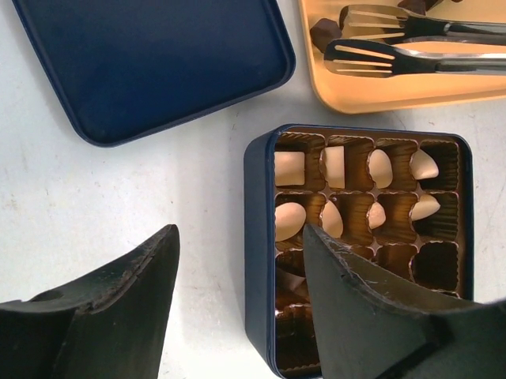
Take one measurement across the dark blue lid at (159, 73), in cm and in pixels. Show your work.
Real size ≈ 19.1 cm
Opposite edges: (47, 73), (292, 73)
Apparent size = 292 − 47 = 245 px
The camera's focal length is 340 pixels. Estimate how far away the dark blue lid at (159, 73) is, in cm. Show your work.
Distance from the camera = focal length × real size / apparent size = 340 × 19.1 / 245 = 26.5 cm
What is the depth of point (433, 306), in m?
0.060
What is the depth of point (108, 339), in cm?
7.2
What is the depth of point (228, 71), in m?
0.281
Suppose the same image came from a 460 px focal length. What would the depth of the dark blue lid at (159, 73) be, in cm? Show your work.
Distance from the camera = focal length × real size / apparent size = 460 × 19.1 / 245 = 35.9 cm
